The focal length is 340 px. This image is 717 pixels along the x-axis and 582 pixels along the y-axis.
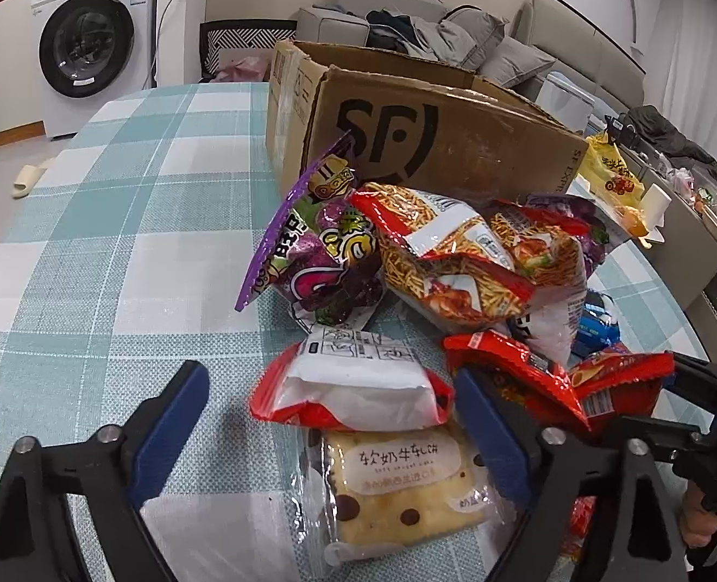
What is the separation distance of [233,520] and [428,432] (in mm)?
116

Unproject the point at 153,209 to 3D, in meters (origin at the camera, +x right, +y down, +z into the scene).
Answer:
(-0.190, -0.075, 0.264)

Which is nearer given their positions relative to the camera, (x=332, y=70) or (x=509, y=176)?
(x=332, y=70)

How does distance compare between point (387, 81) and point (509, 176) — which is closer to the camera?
point (387, 81)

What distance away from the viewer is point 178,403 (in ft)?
0.28

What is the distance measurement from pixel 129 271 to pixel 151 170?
0.499ft

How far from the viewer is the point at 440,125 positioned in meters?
0.20

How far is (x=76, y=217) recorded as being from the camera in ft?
0.78

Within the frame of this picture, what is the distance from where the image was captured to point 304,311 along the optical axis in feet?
0.71

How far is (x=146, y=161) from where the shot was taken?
12.12 inches

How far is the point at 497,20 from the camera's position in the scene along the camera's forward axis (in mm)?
1574

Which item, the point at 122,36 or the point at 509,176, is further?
the point at 122,36

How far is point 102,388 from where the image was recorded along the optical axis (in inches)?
6.21

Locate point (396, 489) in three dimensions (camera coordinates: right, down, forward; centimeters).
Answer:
(2.1, 10.2, 15.0)

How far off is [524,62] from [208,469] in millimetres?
2704

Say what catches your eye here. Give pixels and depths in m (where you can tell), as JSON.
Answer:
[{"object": "clear cake packet", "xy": [395, 492]}, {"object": "checked tablecloth", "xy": [96, 236], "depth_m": 0.230}, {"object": "washing machine", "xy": [91, 41], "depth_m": 1.000}, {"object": "yellow snack bag", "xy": [612, 177]}, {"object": "open cardboard box", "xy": [450, 144], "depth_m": 0.216}, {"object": "red-and-white bag", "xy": [357, 394], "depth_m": 0.149}]

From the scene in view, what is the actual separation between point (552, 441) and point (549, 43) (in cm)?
356.0

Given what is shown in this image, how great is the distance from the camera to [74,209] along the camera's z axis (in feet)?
0.79
